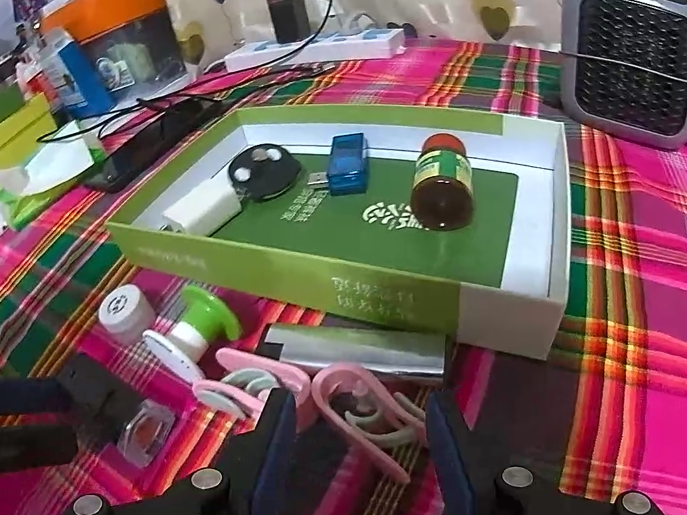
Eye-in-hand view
Suppose a pointer is wrongly resting on the brown bottle at (x=442, y=184) instead of the white charger. To fix it, should it slide left or right in the picture?
left
Assuming the power strip and the white charger were identical in real size, which would cover fewer pixels, the power strip or the white charger?
the power strip
To fix the centring error on the white charger, should the camera be rotated right or left?
left
Facing the same way as the lens, would the grey heater be off to your left or right?
right
In the camera's image, would moving the brown bottle at (x=442, y=184) straight to the left head it toward the power strip?
yes
Reading this image like a line of Arabic text, which would you reach first, the grey heater or the black key fob?
the grey heater
